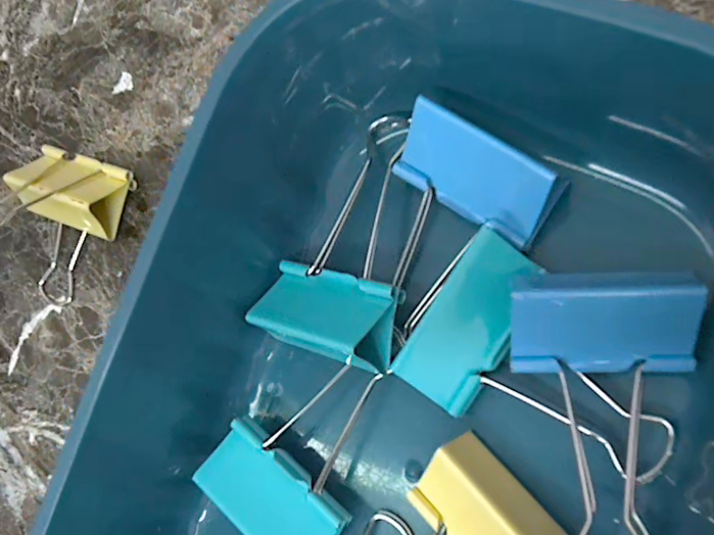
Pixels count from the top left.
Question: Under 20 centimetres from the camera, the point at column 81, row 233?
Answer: no

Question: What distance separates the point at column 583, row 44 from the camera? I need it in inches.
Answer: It's 6.9 inches away.

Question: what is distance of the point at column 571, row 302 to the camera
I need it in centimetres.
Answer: 19.3 centimetres or so.

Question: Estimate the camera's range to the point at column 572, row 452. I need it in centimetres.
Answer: Roughly 20.7 centimetres from the viewpoint.

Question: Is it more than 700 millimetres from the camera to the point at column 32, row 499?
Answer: no

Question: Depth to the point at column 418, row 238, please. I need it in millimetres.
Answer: That's 237 millimetres.

